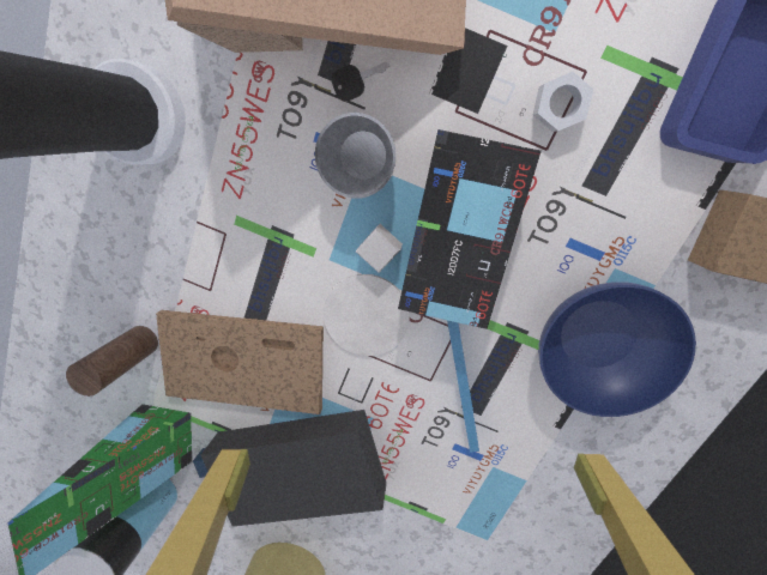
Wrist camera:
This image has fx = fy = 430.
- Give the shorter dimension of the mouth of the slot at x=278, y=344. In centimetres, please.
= 1
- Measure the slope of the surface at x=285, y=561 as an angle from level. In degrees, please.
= 90
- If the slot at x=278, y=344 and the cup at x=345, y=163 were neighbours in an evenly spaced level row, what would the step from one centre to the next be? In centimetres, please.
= 21
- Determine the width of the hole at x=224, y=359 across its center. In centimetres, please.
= 3
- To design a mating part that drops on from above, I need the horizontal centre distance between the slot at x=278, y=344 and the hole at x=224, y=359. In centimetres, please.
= 7
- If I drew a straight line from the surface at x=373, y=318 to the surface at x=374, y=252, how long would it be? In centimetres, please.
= 8
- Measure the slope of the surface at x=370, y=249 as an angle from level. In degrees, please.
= 0
